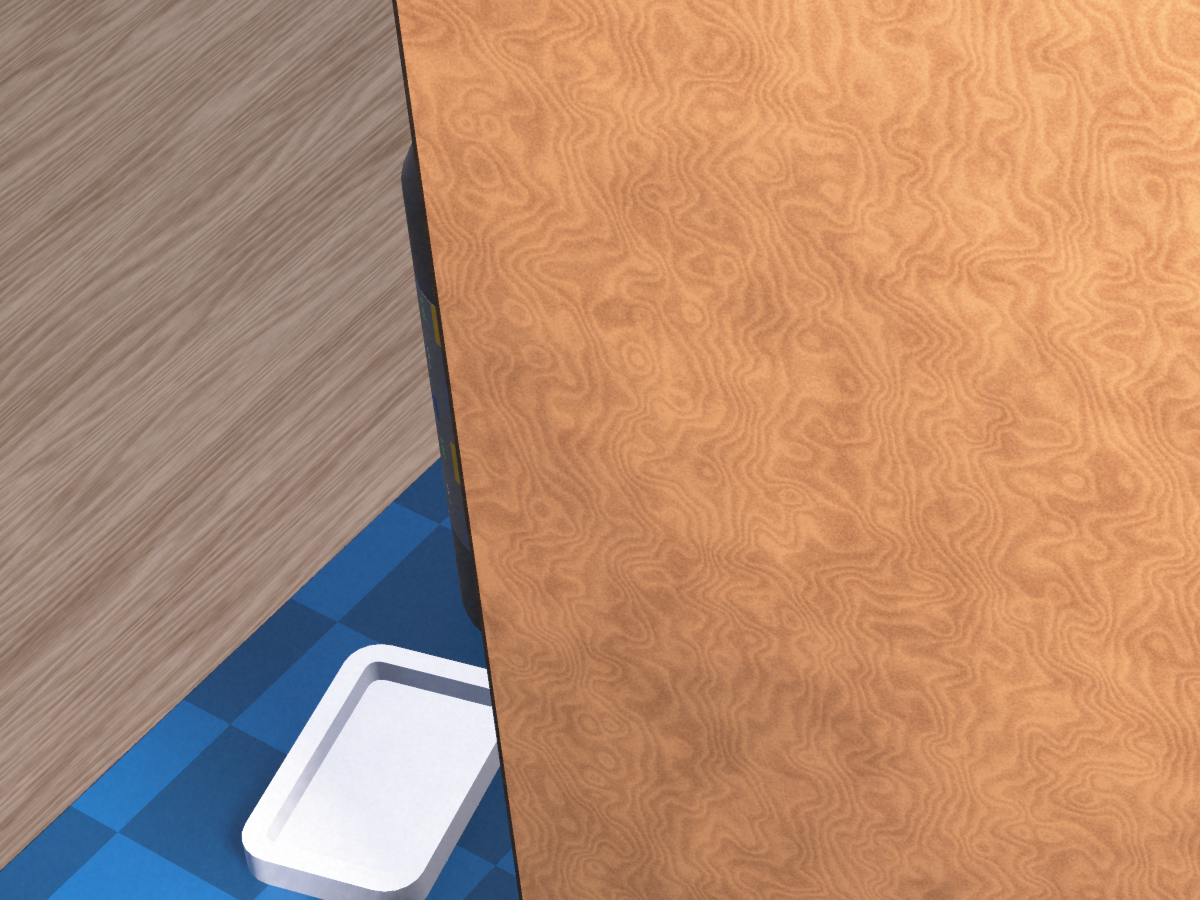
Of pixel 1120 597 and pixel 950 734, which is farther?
pixel 950 734

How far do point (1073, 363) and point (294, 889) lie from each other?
474 millimetres

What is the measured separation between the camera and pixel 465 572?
130.5 cm

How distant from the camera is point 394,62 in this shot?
2635 millimetres

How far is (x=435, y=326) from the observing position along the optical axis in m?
1.223

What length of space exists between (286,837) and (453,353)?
0.362 meters

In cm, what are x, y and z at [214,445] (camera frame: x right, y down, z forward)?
(-24.0, -0.3, 236.4)

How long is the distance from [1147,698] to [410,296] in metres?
1.577

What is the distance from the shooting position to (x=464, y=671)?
1.288m

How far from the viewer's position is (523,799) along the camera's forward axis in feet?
3.415

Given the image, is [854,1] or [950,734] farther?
[950,734]

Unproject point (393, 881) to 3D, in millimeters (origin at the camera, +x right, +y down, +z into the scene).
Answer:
(-66, 139, 1223)

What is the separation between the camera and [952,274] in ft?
2.756

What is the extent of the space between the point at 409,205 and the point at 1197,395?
41.7cm

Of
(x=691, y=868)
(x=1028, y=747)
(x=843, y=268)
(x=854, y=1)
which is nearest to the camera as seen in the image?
(x=854, y=1)

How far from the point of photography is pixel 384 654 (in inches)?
51.07

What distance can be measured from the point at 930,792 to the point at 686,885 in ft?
0.324

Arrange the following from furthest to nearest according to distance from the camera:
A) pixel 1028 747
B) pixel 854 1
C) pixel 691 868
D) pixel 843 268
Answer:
pixel 691 868
pixel 1028 747
pixel 843 268
pixel 854 1

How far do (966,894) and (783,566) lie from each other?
11.4cm

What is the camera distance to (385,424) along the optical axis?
93.14 inches

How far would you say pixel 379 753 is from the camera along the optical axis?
1.276 m

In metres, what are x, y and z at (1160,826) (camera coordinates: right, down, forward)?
(0.138, 0.092, 0.933)

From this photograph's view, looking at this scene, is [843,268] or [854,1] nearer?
[854,1]
